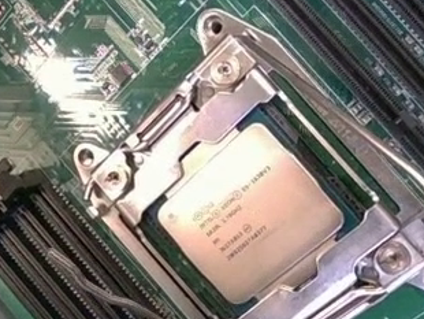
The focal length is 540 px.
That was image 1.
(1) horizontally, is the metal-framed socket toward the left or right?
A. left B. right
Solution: B
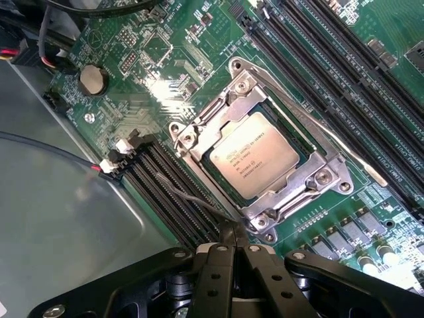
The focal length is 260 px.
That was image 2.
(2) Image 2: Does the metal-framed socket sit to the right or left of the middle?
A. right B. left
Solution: A
